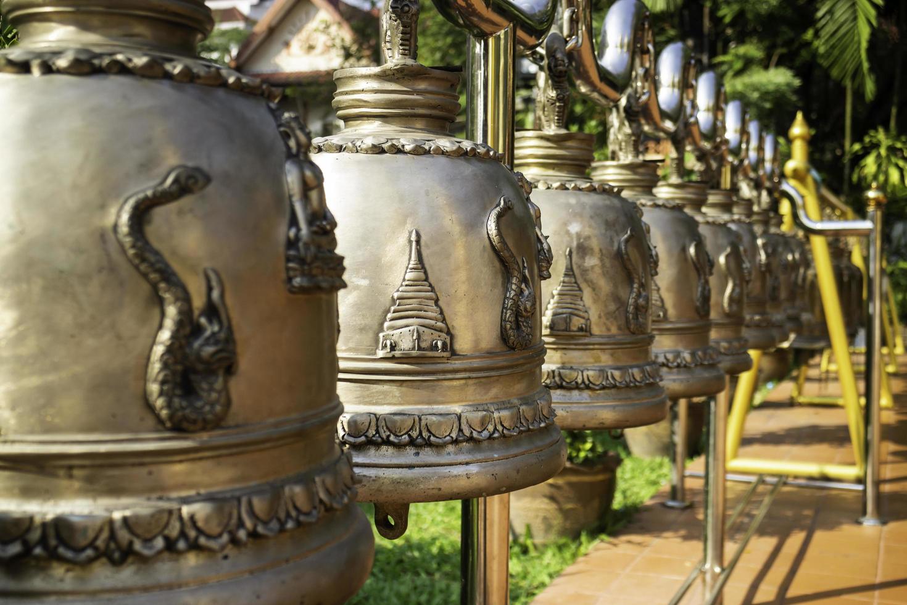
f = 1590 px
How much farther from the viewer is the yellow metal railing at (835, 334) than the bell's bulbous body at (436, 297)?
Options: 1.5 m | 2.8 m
2.8 m
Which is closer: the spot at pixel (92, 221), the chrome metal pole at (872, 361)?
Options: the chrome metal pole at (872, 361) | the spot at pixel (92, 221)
the spot at pixel (92, 221)
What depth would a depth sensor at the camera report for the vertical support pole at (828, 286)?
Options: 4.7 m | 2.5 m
4.7 m
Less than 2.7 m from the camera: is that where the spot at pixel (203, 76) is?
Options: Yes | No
Yes
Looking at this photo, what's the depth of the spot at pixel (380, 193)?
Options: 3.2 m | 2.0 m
2.0 m
